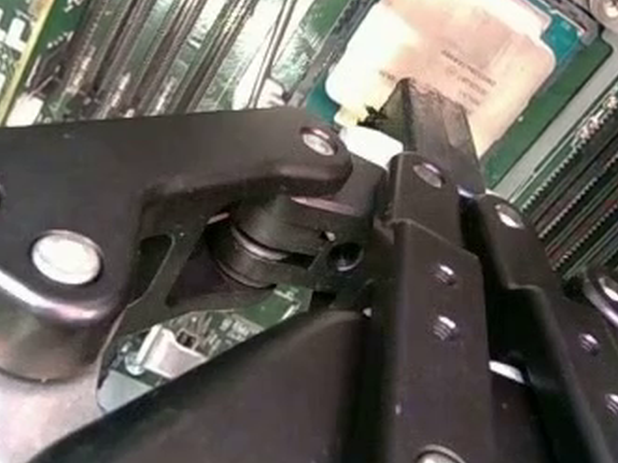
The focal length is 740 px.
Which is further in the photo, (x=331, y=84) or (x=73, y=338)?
(x=331, y=84)

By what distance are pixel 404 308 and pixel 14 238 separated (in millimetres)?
40

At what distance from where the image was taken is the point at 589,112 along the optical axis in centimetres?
17.8

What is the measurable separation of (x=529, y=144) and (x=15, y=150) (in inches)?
5.36

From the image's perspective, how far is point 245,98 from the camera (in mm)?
184

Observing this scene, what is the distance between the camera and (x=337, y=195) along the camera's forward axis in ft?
0.371

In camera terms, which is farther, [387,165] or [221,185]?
[387,165]

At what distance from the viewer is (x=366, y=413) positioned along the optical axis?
70 mm

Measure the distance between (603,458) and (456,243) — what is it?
0.038 meters

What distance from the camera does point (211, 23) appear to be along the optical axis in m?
0.173

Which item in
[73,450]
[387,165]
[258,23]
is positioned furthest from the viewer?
[258,23]

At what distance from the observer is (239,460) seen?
0.064 m

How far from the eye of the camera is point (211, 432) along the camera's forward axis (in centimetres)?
6.5

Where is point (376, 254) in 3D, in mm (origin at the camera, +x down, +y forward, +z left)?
(3, 99, -9)

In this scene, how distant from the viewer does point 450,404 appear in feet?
0.233

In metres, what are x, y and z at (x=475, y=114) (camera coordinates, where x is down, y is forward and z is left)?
(-0.028, 0.173, -0.040)

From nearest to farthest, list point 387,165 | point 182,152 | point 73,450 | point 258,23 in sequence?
point 73,450 → point 182,152 → point 387,165 → point 258,23

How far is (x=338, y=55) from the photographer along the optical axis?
0.171 metres

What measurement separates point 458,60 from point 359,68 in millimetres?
23

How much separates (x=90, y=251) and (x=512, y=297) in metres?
0.059

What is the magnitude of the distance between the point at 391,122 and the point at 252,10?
0.149 feet

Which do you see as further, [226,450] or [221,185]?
[221,185]

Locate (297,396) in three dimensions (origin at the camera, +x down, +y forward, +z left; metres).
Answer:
(0.016, 0.073, 0.001)
